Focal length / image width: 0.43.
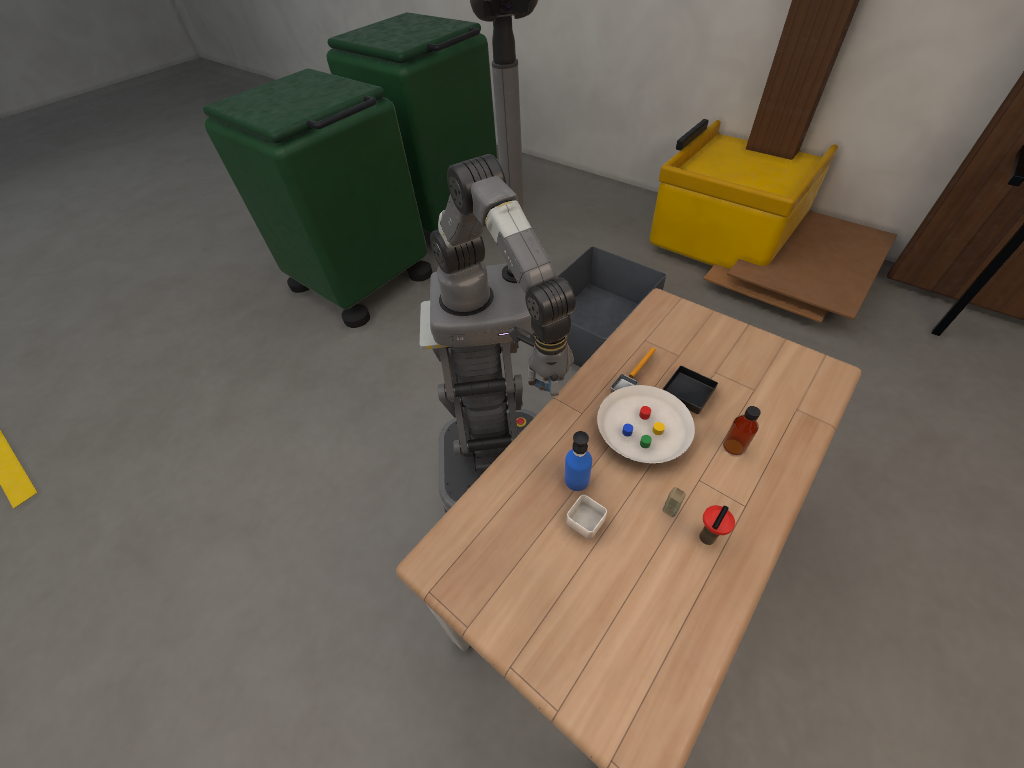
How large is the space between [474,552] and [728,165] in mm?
2761

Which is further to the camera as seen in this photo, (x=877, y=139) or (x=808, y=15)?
(x=877, y=139)

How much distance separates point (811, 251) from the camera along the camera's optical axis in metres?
2.729

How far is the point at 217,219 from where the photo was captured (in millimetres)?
3746

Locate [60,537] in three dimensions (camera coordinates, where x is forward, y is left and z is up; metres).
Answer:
(2.043, 1.975, -0.671)

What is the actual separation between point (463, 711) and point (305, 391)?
5.589 feet

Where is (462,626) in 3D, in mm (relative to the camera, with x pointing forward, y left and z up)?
(1021, 108, -530)

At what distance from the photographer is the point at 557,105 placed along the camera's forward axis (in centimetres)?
368.0

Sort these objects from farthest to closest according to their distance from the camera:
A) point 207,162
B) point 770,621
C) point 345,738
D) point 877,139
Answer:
point 207,162
point 877,139
point 770,621
point 345,738

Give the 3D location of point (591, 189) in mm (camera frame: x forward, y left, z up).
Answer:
(3693, -629, 1538)

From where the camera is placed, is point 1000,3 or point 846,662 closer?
point 846,662

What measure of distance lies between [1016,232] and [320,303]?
3.562 m

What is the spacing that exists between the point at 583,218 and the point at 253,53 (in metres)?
5.409

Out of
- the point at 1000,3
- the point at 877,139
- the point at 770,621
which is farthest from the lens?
the point at 877,139

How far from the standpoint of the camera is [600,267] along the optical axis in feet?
9.123

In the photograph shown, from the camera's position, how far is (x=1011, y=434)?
2.084 metres

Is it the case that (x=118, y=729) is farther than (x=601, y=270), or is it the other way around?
(x=601, y=270)

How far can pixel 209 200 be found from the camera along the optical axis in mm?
3962

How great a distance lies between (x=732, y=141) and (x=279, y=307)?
3083mm

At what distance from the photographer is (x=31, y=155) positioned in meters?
4.830

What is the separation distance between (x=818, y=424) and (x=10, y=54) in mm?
8839

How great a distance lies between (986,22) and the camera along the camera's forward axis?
2089 mm

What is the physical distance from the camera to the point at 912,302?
2659mm
